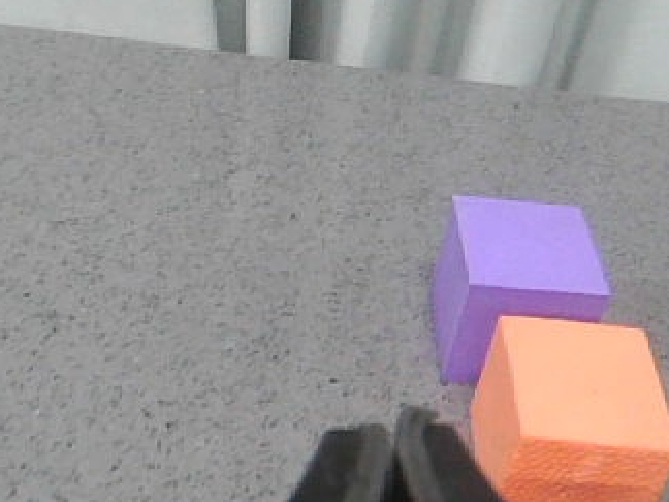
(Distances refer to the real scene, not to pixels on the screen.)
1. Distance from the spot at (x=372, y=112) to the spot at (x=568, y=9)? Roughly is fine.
6 inches
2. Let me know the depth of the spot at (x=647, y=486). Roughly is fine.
14 inches
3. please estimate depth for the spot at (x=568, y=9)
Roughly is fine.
26 inches
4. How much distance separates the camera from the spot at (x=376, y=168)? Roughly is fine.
22 inches
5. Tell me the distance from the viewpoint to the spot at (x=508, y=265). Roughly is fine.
17 inches
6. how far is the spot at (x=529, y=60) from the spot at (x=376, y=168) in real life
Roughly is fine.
6 inches
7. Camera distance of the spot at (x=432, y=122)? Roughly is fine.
24 inches
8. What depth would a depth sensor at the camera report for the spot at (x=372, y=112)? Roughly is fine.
24 inches
